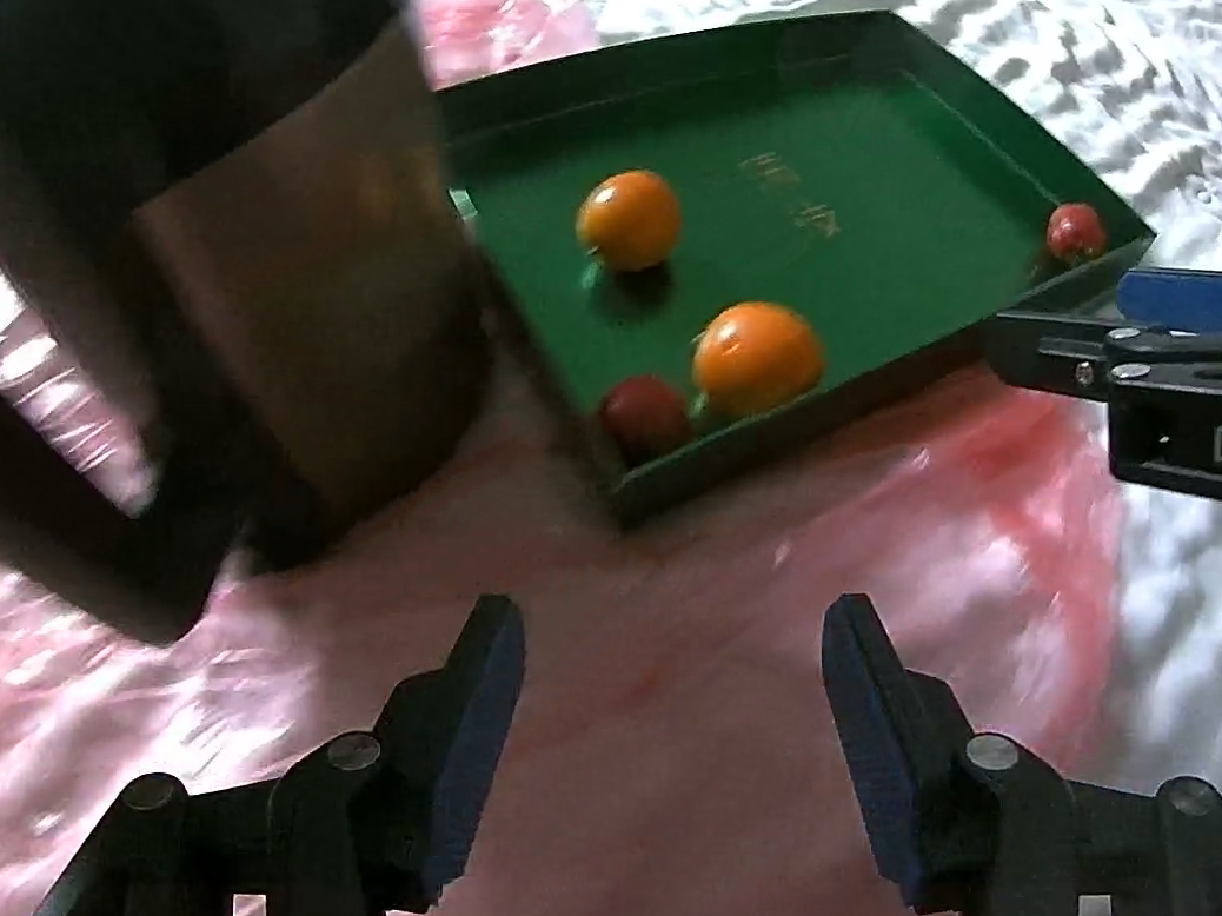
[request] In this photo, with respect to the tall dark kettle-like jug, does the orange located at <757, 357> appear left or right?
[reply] right
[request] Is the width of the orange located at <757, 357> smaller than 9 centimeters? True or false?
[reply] true
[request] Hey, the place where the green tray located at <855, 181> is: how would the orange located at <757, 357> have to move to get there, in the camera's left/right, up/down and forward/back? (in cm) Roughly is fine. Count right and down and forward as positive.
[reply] [6, -10, 10]
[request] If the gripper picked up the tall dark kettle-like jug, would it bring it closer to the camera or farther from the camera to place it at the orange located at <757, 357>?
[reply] farther
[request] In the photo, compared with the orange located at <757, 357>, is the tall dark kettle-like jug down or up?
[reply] up
